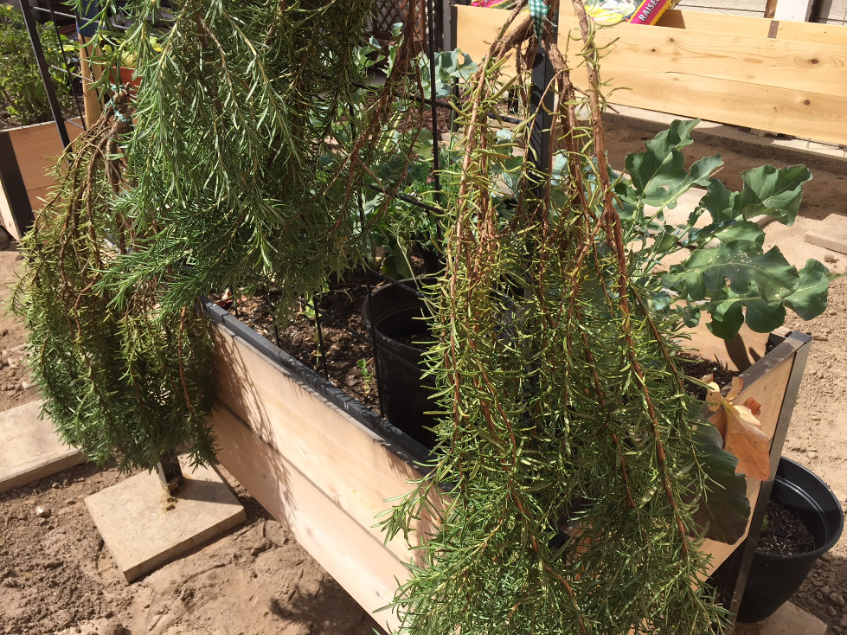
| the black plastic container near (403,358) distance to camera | 144cm |
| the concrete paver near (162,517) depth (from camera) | 212cm |
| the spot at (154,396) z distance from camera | 171cm |
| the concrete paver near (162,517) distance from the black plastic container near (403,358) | 91cm |
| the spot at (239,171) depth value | 113cm |
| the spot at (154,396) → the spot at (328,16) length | 79cm |
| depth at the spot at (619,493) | 106cm |
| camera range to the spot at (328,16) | 115cm |
